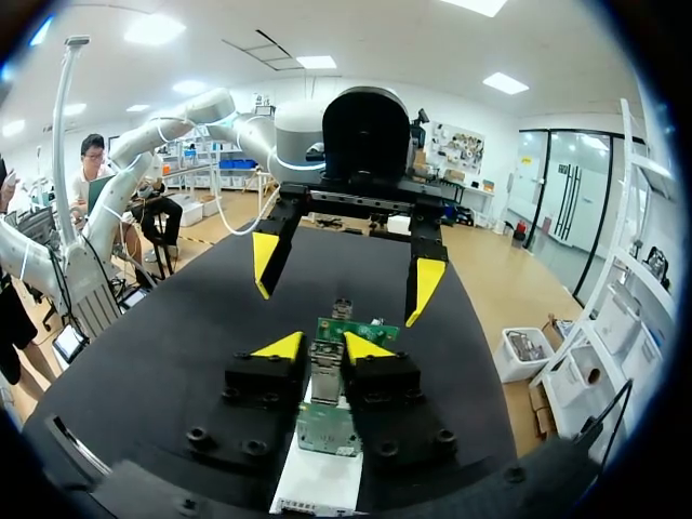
Q: Compute the depth of point 320,284 in camera coordinates.
A) 0.48 m B) 0.26 m
A: A) 0.48 m
Q: Compare the depth of point 422,383 and point 197,224; which is closer to the camera?
A) point 422,383 B) point 197,224
A: A) point 422,383
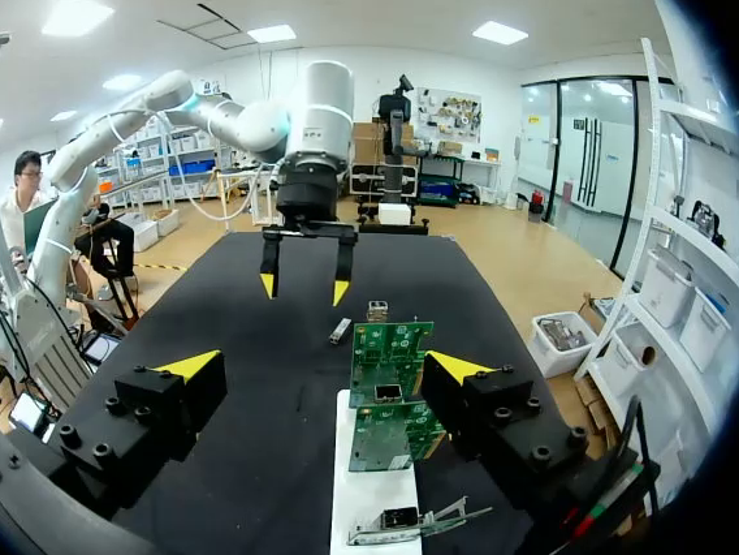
Q: Compute the depth of point 289,394 in camera coordinates.
A) 0.58 m B) 1.10 m C) 2.07 m D) 0.31 m
A: D) 0.31 m
Q: Compare the depth of point 487,258 and point 368,39; which is closer to the camera?
A) point 487,258 B) point 368,39
A: A) point 487,258
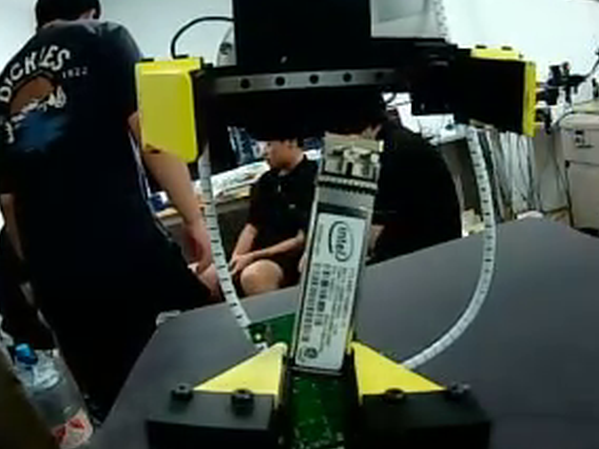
Q: Compute the depth of point 359,127 in camera coordinates.
A) 0.21 m B) 0.11 m
A: A) 0.21 m
Q: Compare the depth of point 420,62 and point 11,144; which is closer to the camera?
A) point 420,62 B) point 11,144
A: A) point 420,62
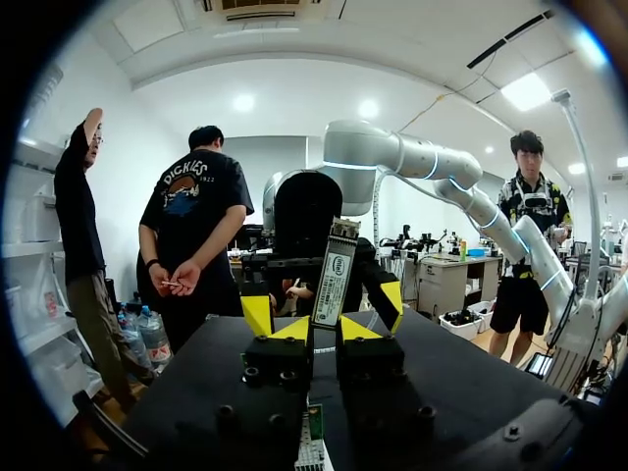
Q: Compute the depth of point 403,292 in camera coordinates.
A) 0.78 m B) 2.35 m C) 0.45 m D) 1.35 m
A: B) 2.35 m
Q: Compare the depth of point 356,170 and point 482,299; which is closer to the camera?
A) point 482,299 B) point 356,170
A: B) point 356,170
